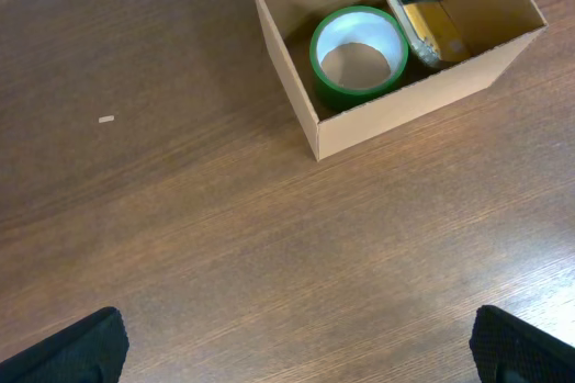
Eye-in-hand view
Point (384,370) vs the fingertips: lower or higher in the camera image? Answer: lower
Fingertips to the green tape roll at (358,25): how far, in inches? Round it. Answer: 13 in
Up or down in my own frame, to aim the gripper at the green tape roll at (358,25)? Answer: up
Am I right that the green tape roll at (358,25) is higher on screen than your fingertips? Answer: yes
